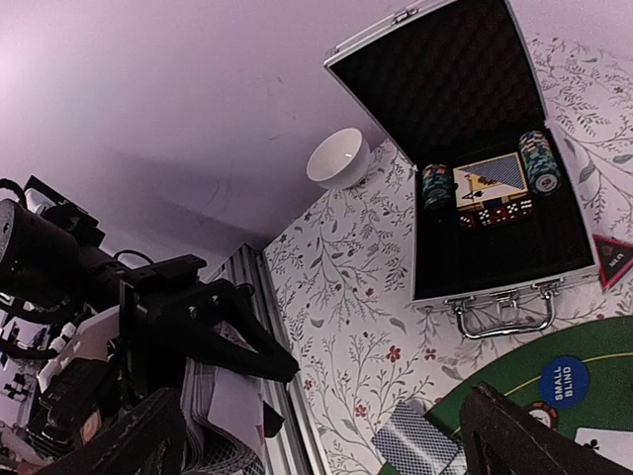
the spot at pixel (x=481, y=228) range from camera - 361 millimeters
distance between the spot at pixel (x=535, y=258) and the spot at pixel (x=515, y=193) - 85 millimeters
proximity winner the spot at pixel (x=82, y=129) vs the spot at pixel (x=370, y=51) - the spot at pixel (x=370, y=51)
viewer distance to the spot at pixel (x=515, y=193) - 343 millimeters
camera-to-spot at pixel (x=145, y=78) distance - 482 millimeters
